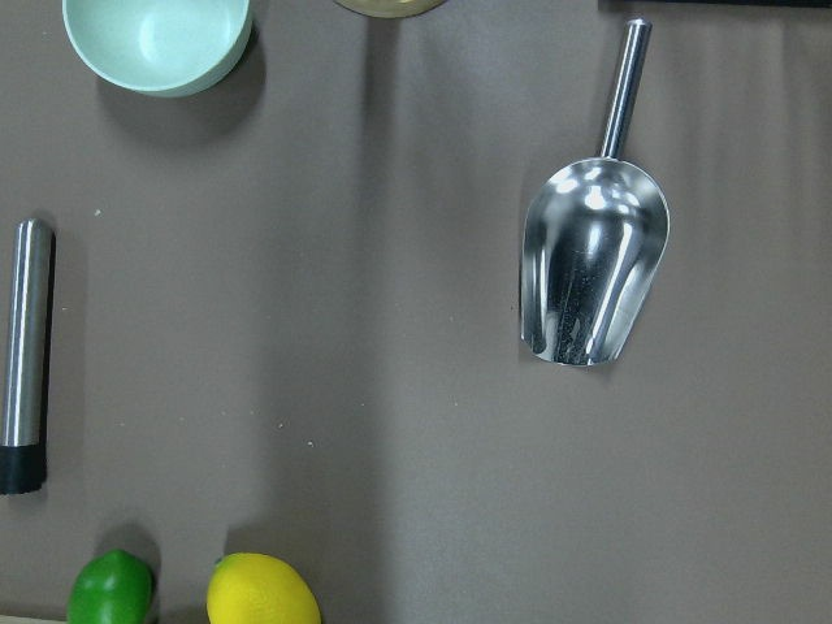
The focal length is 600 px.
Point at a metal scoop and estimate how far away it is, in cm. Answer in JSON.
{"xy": [596, 220], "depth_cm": 41.8}
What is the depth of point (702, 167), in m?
0.449
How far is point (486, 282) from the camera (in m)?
0.453
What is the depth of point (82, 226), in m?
0.471
